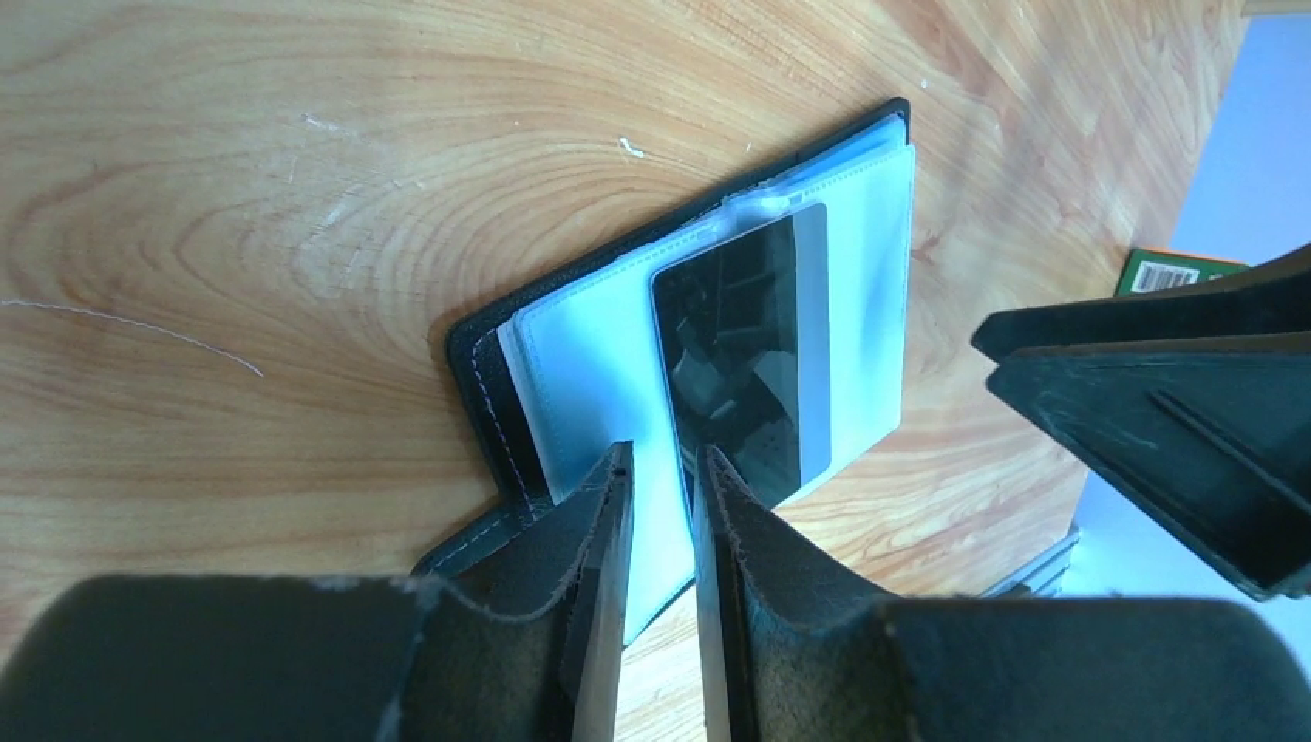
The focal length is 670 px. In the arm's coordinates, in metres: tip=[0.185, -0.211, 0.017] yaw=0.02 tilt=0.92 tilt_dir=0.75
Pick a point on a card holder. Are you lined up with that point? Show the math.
Card holder: at (803, 178)
Where the gripper would land if lowered straight down: (620, 437)
Gap right in the image: about 0.050 m
Gap up in the image: about 0.059 m
Image right, in the arm's axes = (cos(yaw), sin(yaw)) = (cos(0.02), sin(0.02)) = (1.000, 0.020)
Image up, in the arm's axes = (-sin(yaw), cos(yaw)) = (-0.020, 1.000)
Move = gap right * image right + gap up * image up = 0.050 * (1.000, 0.020) + 0.059 * (-0.020, 1.000) = (0.049, 0.060) m
Goal = tip + move = (0.185, -0.211) + (0.049, 0.060) = (0.234, -0.151) m
Distance to move = sqrt(0.049^2 + 0.060^2) = 0.077 m
Lined up (within 0.02 m)? 0.077 >= 0.02, so no
